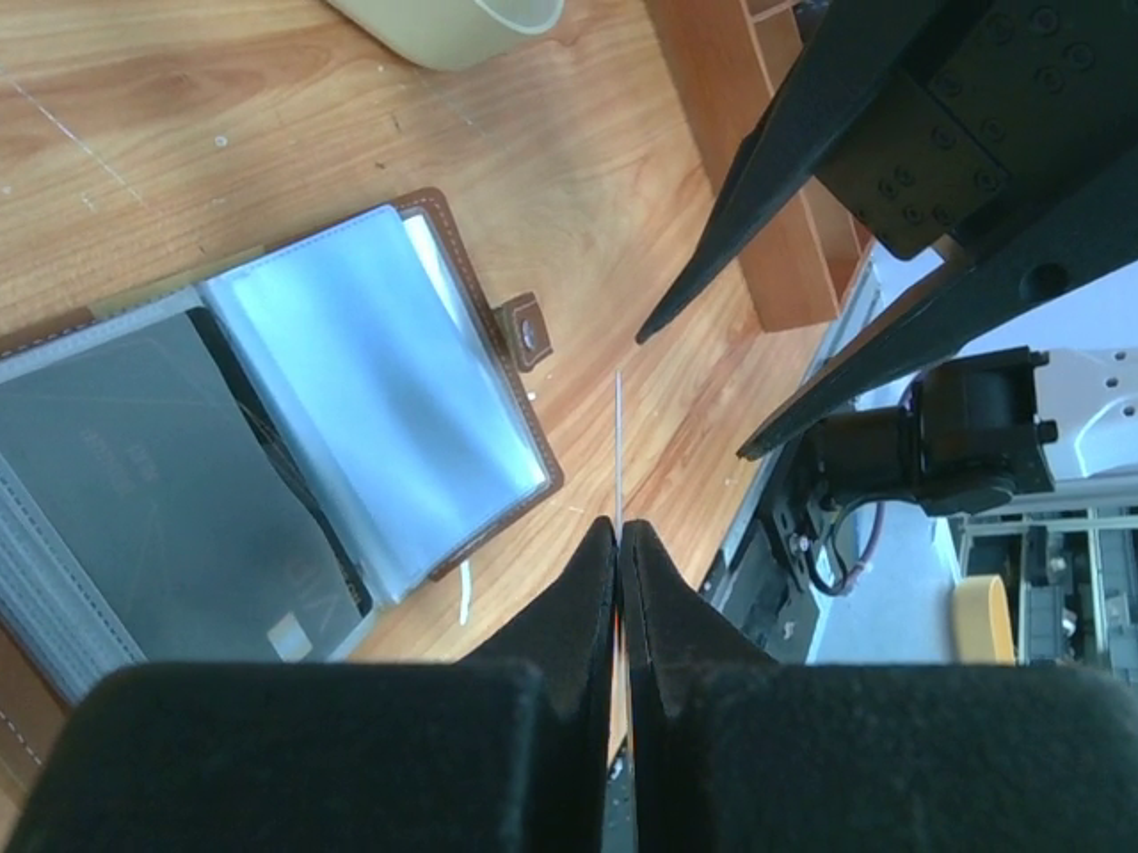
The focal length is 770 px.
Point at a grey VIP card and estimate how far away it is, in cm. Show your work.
Location: (125, 430)
Opposite edges: (82, 564), (281, 453)
Size in pixels = sqrt((281 - 82)^2 + (564 - 453)^2) = 228 px
Physical size: about 4.7 cm
Distance = focal length * physical size / size in pixels = 770 * 4.7 / 228 = 15.9 cm
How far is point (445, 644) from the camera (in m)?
0.239
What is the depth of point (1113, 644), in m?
4.253
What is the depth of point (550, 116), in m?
0.322
